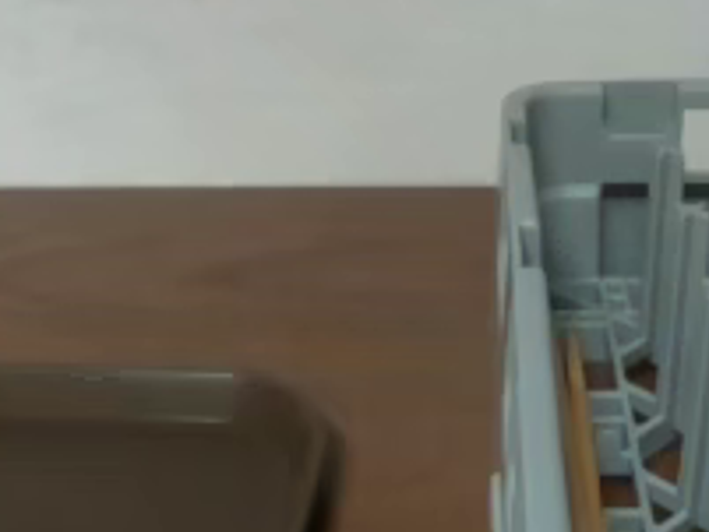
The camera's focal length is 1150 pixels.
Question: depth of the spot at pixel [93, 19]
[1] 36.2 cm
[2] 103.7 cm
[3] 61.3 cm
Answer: 3

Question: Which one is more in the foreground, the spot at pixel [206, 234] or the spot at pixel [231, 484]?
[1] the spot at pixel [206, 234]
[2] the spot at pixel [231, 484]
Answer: 2

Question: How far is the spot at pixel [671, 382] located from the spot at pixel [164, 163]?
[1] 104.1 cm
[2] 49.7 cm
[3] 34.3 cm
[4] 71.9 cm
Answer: 3

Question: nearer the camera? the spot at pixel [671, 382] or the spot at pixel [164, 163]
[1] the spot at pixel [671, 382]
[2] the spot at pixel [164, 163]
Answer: 1

